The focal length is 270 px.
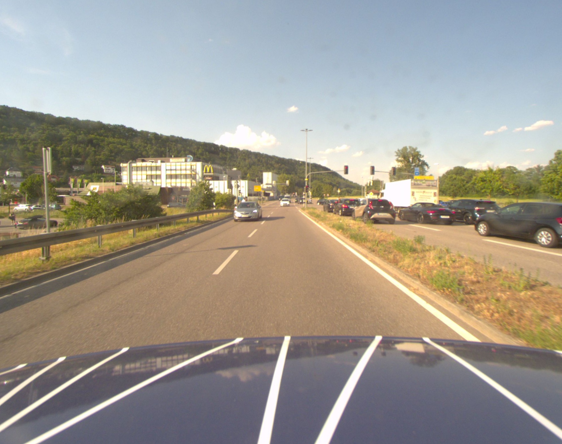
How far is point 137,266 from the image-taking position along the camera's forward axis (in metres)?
7.30

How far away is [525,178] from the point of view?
7723cm

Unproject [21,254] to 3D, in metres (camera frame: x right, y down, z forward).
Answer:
(-5.45, 0.66, 5.87)

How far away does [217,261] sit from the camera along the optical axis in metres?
7.60

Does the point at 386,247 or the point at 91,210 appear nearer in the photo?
the point at 386,247

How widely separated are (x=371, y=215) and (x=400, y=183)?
46.3ft

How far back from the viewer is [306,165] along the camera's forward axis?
41.8 metres

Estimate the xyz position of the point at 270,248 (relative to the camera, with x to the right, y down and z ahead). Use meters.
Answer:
(-0.36, 0.87, 9.24)

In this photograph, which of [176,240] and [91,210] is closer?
[176,240]

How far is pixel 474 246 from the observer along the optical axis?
29.6ft

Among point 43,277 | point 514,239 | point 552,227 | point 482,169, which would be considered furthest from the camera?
point 482,169

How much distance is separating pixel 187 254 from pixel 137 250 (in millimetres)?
1993

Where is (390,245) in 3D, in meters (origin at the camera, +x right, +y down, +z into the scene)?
(3.38, 0.71, 8.36)

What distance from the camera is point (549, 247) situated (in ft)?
26.3

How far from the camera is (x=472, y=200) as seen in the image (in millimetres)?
75446

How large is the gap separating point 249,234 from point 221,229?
325 cm

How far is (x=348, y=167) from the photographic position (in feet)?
130

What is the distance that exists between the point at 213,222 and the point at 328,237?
10766 millimetres

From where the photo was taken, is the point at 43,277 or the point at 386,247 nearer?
the point at 43,277

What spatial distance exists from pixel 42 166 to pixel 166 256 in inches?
147

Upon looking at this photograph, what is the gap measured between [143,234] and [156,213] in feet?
15.6

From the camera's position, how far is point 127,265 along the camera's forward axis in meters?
7.45

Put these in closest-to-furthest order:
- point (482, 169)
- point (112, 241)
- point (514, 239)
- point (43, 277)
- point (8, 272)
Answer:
point (43, 277)
point (8, 272)
point (514, 239)
point (112, 241)
point (482, 169)
